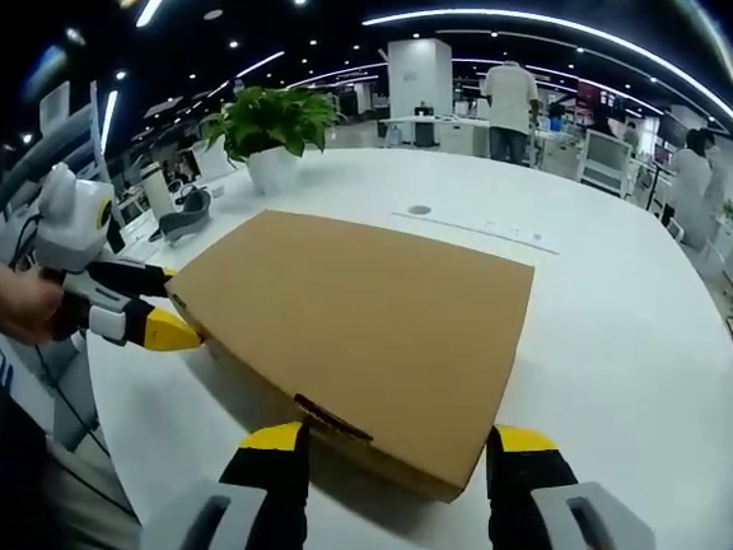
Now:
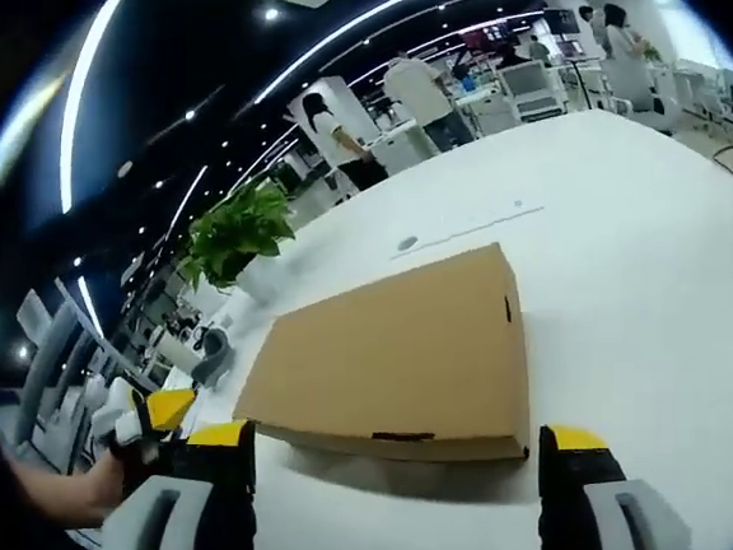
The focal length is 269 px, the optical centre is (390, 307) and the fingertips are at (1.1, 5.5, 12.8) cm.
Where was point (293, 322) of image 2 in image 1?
[278, 222]
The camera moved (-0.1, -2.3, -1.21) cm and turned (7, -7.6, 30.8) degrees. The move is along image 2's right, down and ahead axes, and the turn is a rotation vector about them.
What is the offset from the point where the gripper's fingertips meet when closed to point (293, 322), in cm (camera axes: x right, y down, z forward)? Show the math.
In image 1: (278, 222)
Lens distortion: too large to triangulate
Depth: about 30.8 cm
Right of the camera: about -11.6 cm
Down from the camera: about 1.9 cm
Offset = (right, down, depth) - fingertips = (-11.6, 1.9, 30.8) - (1.1, 5.5, 12.8) = (-12.7, -3.6, 18.0) cm
Between the fingers? no
